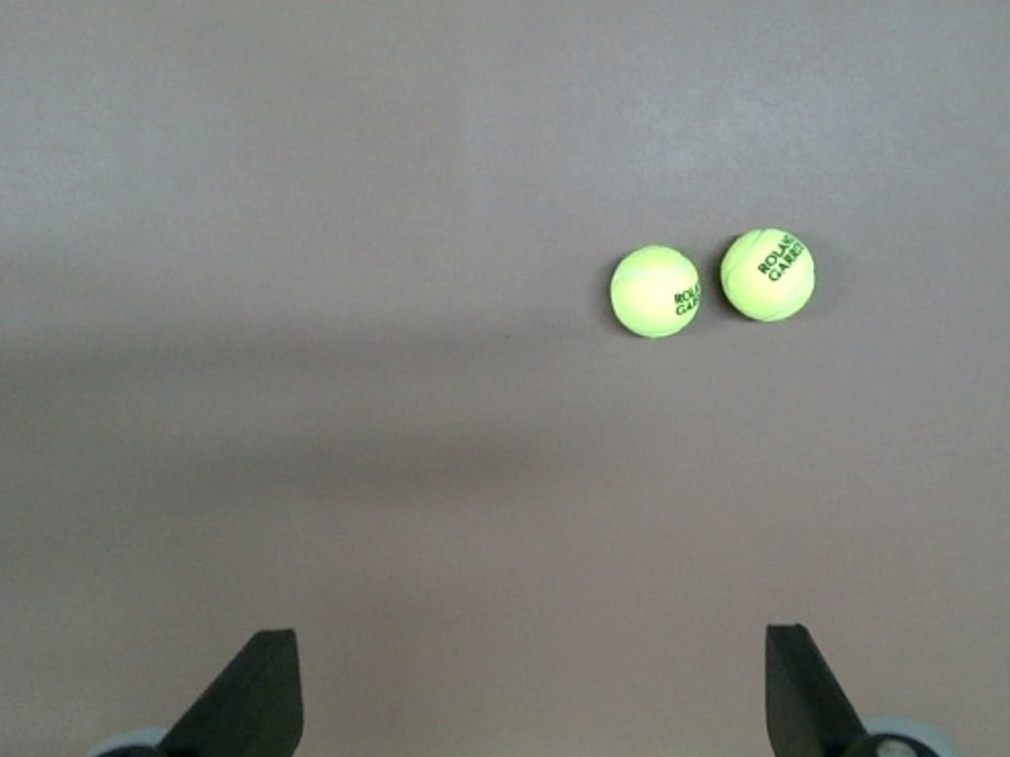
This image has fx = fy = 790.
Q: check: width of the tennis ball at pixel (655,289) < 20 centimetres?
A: Yep
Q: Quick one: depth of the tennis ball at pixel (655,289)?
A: About 57.2 centimetres
